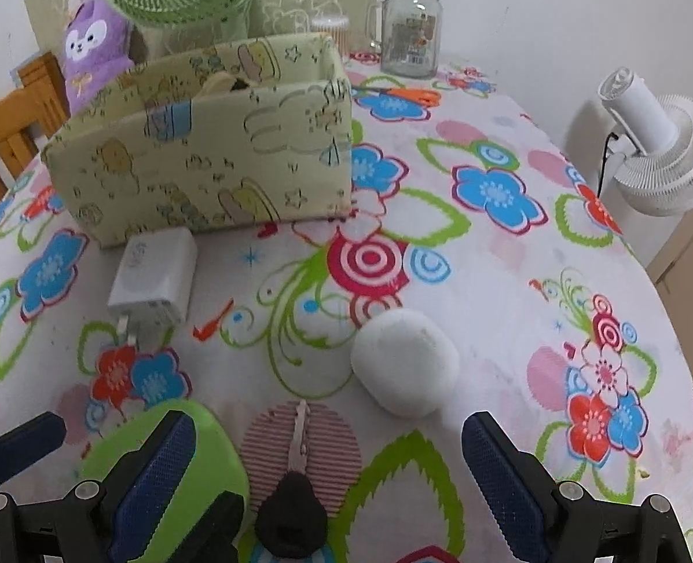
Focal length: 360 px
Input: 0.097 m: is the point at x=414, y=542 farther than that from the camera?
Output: yes
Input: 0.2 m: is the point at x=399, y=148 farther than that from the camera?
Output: yes
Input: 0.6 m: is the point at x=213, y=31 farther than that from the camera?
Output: no
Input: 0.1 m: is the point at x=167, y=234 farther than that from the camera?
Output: yes
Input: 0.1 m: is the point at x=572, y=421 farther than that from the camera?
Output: yes
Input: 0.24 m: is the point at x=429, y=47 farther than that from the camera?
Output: yes
